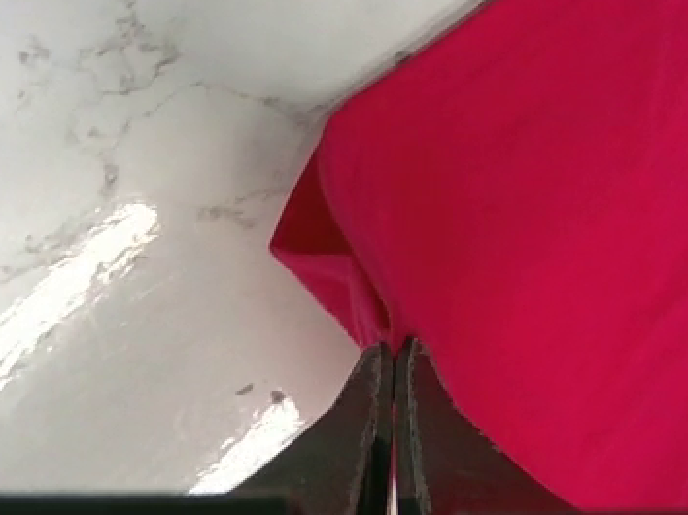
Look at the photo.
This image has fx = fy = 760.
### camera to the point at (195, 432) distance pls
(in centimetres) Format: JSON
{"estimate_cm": 23.7}

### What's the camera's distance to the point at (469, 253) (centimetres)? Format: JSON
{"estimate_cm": 25.6}

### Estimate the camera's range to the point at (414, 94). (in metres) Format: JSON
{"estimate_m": 0.226}

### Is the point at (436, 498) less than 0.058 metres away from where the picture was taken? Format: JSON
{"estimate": false}

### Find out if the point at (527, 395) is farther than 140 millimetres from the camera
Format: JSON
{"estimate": true}

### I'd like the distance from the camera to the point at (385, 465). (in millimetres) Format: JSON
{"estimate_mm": 93}

